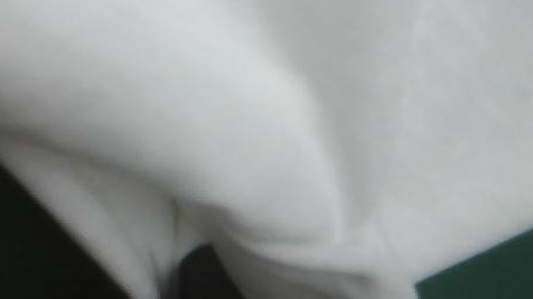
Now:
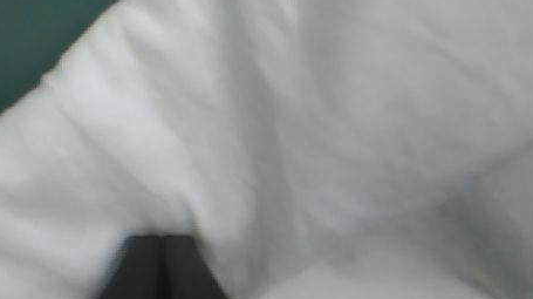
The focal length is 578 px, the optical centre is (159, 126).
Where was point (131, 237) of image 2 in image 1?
moved
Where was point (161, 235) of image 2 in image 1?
moved
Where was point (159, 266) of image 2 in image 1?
on the gripper
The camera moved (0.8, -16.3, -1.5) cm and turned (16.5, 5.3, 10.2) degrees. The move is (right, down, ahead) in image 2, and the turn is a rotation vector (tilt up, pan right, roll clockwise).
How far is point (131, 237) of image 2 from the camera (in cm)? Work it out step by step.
Same point in image 1: it moved, so can't triangulate
Depth ~ 11.4 cm
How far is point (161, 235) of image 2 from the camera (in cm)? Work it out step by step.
Same point in image 1: it moved, so can't triangulate
Depth ~ 11.7 cm
